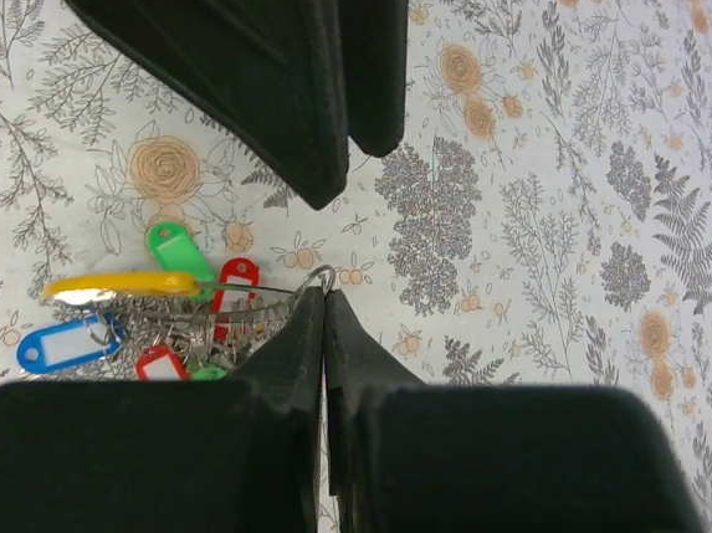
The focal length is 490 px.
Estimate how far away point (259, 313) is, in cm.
28.2
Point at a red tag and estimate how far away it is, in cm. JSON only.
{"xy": [158, 362], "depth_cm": 25.7}
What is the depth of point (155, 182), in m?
0.27
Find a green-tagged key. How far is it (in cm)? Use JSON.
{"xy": [169, 241], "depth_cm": 26.6}
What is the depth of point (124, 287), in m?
0.24
